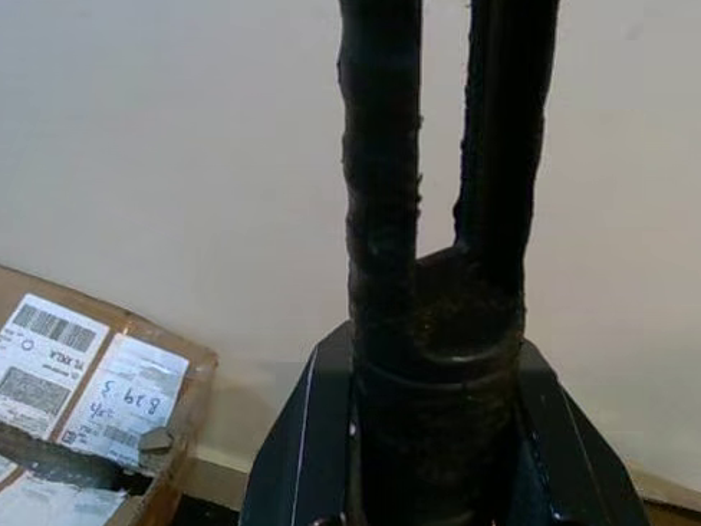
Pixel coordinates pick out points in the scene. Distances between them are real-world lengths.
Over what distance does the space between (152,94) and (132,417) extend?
35.0 centimetres

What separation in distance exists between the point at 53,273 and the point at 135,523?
302 mm

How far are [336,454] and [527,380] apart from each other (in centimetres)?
2.9

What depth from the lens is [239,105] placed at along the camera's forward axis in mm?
518

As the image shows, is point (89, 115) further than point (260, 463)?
Yes

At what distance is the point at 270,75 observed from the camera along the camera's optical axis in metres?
0.498

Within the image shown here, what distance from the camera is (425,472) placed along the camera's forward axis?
0.073m

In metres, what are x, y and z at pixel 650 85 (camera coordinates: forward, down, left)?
(0.456, -0.141, -0.237)

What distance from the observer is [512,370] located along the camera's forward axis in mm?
70

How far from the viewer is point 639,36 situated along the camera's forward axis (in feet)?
1.437

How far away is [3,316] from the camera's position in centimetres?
66.6

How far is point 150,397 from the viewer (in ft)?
2.173

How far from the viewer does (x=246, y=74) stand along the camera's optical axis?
0.501m

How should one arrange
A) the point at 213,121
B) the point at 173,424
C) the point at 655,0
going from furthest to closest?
the point at 173,424 > the point at 213,121 > the point at 655,0

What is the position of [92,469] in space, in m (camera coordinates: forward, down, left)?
(0.610, 0.213, 0.267)

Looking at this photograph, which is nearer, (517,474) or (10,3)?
(517,474)

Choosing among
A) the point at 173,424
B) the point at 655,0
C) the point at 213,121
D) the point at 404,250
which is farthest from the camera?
the point at 173,424

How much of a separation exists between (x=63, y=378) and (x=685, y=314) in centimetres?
66.1

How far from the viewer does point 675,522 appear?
0.626m

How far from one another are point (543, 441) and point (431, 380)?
0.017 metres

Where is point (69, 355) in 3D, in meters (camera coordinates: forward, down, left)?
(0.666, 0.105, 0.317)

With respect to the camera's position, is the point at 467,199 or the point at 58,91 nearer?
the point at 467,199

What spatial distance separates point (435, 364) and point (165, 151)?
541 millimetres
